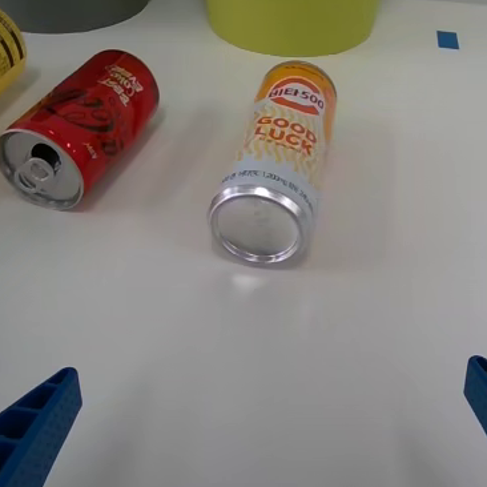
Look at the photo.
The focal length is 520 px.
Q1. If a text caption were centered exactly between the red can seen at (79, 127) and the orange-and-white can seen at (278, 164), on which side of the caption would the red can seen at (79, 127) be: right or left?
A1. left

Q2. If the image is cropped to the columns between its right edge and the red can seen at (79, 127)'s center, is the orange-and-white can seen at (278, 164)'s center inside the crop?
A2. yes

